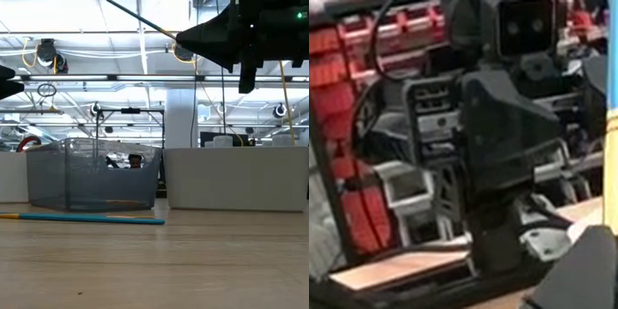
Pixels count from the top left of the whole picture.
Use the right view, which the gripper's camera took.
1. Let me know the depth of the spot at pixel (399, 31). In metres, please. No need to be exact.
2.3 meters.
2. Let me know the depth of the spot at pixel (414, 220). In metres, please. No need to be exact.
2.4 meters.
3. Let me know the depth of the spot at pixel (338, 193). In metres, please. No need to be exact.
2.7 meters.
4. Let me know the depth of the spot at pixel (594, 31). In metres, please. No need to be exact.
2.3 meters.
5. Let me know the depth of the spot at pixel (374, 228). In metres, please. No need to be exact.
2.7 meters.
